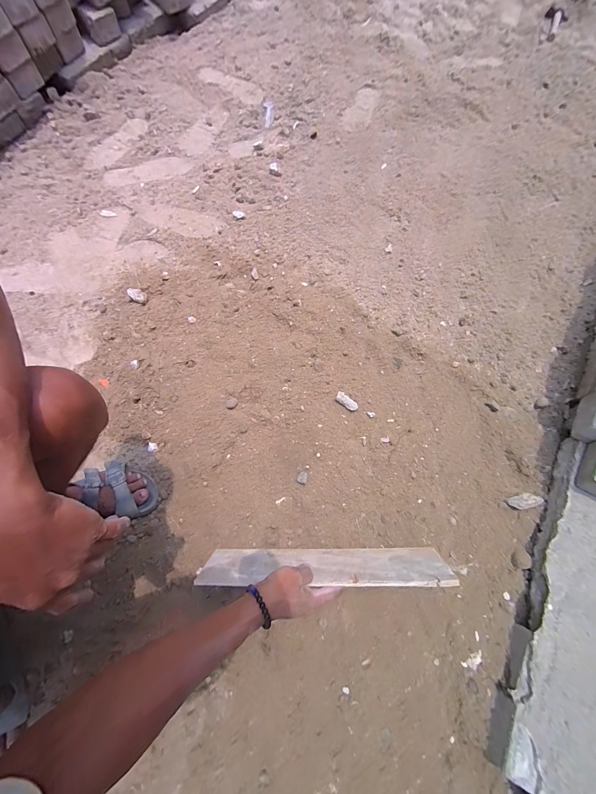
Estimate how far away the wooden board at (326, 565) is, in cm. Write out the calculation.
Opposite edges: (198, 571), (453, 571)
True size ≈ 42.3 cm
Size in the image = 453 - 198 = 255 px
Focal length ≈ 290 px
Depth = focal length * true size / size in the image = 290 * 42.3 / 255 = 48.1 cm
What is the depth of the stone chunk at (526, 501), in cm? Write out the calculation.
Opposite edges: (508, 506), (541, 497)
True size ≈ 7.7 cm
Size in the image = sqrt((541 - 508)^2 + (506 - 497)^2) = 34 px
Depth = focal length * true size / size in the image = 290 * 7.7 / 34 = 65.7 cm
